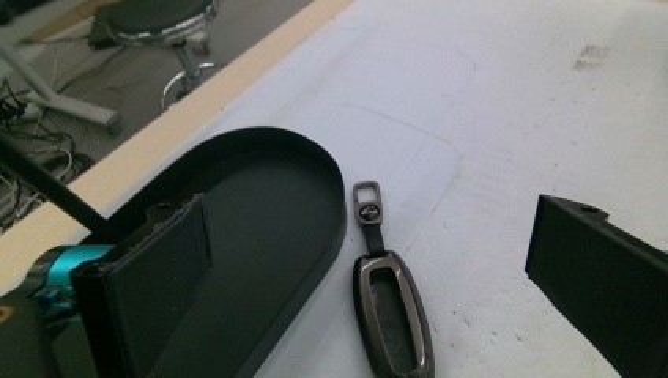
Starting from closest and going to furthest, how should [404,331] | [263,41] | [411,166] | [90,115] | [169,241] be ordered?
[169,241] → [404,331] → [411,166] → [263,41] → [90,115]

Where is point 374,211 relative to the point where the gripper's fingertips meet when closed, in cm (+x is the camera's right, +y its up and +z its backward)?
(2.1, -1.0, -15.1)

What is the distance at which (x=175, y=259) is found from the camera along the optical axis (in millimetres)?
69

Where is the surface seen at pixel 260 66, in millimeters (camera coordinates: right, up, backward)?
(-94, 156, -436)

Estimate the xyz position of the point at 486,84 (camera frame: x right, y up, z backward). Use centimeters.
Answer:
(15.3, 10.6, -34.4)

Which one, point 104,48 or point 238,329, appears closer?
point 238,329

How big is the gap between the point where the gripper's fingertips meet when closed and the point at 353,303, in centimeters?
13.5

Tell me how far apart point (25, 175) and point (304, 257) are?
0.170 metres

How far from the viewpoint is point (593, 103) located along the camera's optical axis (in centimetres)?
31.5

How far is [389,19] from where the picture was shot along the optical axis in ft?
1.428

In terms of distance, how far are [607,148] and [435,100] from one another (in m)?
0.149

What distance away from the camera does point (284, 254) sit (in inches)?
10.04

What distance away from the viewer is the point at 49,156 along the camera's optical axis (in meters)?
1.331

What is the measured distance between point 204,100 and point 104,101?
1447mm

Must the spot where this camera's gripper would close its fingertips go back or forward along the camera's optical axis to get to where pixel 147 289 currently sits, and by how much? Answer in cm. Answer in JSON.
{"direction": "back", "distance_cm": 5.3}

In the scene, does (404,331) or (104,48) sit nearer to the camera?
(404,331)

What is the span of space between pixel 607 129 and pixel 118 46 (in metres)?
2.169

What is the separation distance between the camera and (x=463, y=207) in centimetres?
26.4

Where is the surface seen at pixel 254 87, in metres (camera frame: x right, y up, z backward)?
(-0.089, 0.113, -0.380)

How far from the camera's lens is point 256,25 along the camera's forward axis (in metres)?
1.776

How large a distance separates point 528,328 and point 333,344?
12.1 cm

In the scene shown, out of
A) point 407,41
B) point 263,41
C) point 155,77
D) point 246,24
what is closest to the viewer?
point 407,41

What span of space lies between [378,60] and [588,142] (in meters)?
0.219

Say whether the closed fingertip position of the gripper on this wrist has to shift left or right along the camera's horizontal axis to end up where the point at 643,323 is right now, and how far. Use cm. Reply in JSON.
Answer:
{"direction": "right", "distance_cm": 4.8}

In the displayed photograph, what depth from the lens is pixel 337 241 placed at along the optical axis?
0.242 m

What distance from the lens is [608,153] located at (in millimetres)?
280
